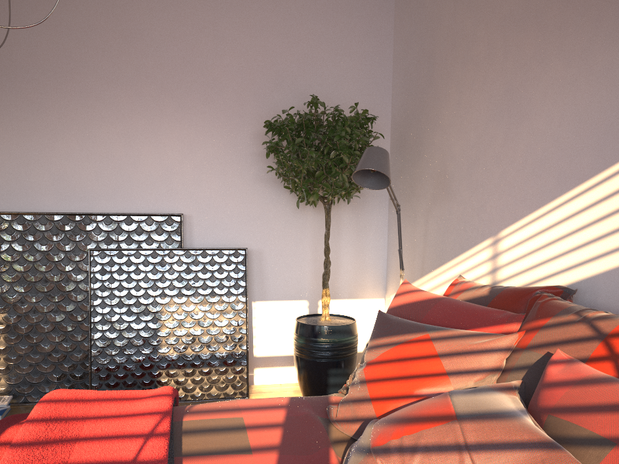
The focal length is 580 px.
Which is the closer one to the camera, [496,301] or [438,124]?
[496,301]

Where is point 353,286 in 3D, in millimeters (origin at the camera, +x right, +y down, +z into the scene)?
(329, 404, 4309)

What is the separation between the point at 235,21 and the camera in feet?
13.2

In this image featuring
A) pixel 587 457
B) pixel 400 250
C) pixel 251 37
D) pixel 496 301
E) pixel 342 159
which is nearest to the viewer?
pixel 587 457

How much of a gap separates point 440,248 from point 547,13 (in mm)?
1413

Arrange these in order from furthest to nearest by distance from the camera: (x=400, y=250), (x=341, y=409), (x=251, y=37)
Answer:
1. (x=251, y=37)
2. (x=400, y=250)
3. (x=341, y=409)

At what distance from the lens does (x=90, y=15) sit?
3.81 meters

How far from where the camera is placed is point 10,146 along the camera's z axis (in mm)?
3742

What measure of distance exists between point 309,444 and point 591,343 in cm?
94

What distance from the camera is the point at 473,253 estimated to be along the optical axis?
10.1 ft

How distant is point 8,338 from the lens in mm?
3676

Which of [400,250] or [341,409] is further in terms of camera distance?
[400,250]

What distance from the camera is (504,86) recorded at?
9.28 ft

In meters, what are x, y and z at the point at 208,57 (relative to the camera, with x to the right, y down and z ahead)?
(-0.68, -1.18, 3.99)

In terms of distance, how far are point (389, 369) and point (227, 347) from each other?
2.03m

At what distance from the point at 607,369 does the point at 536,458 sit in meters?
0.54

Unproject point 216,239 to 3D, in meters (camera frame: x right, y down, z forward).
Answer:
(-0.65, 0.05, 4.06)

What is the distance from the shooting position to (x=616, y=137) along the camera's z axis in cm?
211

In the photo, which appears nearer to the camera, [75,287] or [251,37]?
[75,287]

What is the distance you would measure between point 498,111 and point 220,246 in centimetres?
207

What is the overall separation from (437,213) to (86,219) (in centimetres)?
224

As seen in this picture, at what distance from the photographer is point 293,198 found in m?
4.17

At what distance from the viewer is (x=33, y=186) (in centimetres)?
378
